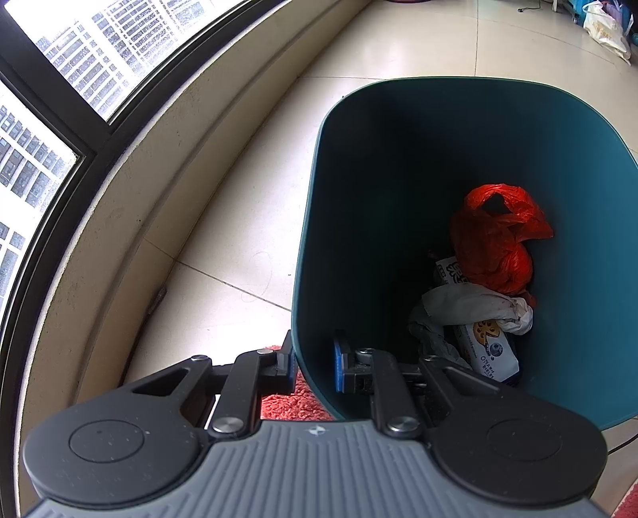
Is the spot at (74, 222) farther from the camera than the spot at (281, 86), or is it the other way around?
spot at (281, 86)
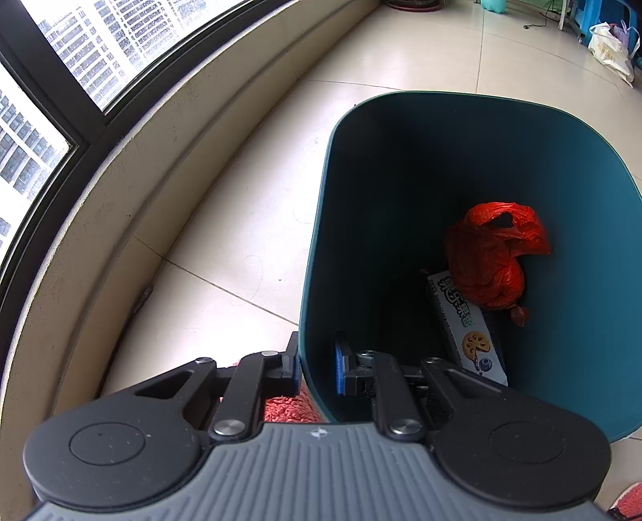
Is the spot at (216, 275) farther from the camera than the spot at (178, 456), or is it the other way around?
spot at (216, 275)
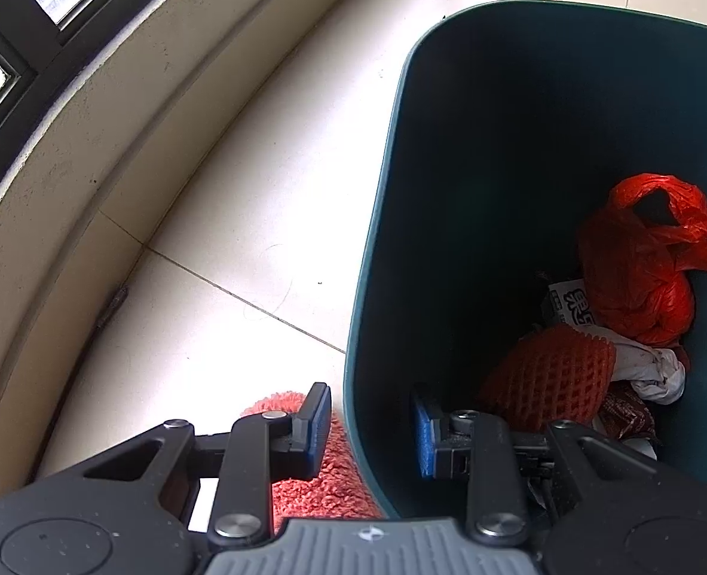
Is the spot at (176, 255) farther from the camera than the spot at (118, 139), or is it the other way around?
spot at (176, 255)
